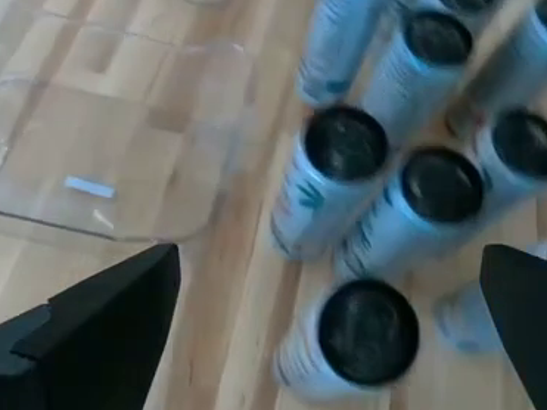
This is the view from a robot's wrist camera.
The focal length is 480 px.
Is the gripper to the left of the white can @ <419, 70> in the image? Answer yes or no.
Yes.
Determine how far the end effector tips are from the soda can @ <341, 149>. A rough figure will do.
18 cm.
What's the remaining forward stroke to the white can @ <419, 70>? A rough figure will do.
24 cm.
